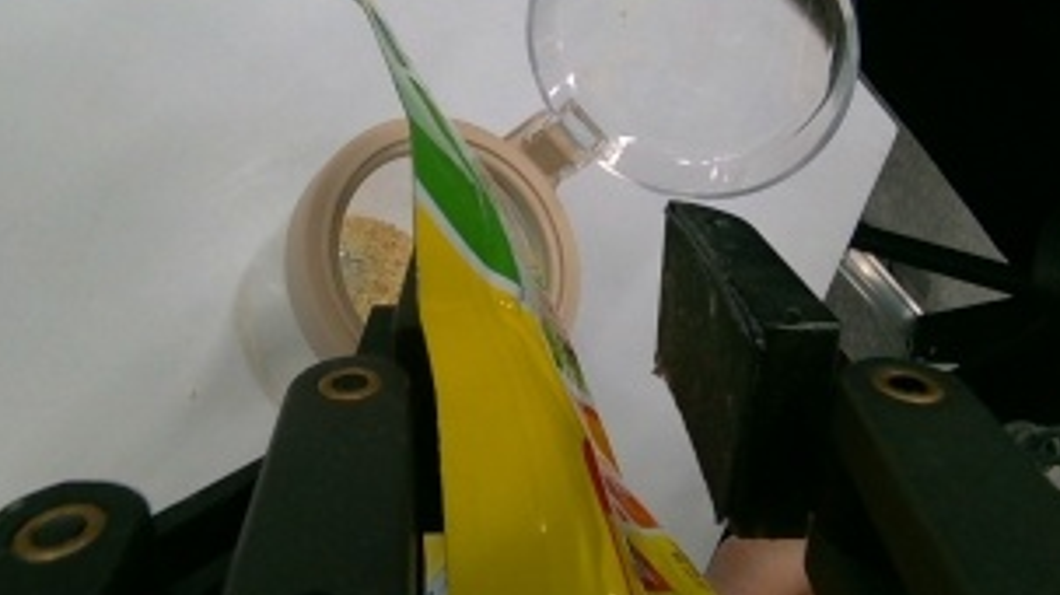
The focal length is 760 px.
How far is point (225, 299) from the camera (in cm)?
25.8
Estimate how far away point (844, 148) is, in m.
0.434
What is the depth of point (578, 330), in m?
0.322
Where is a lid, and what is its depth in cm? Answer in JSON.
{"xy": [690, 1], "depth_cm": 18.1}
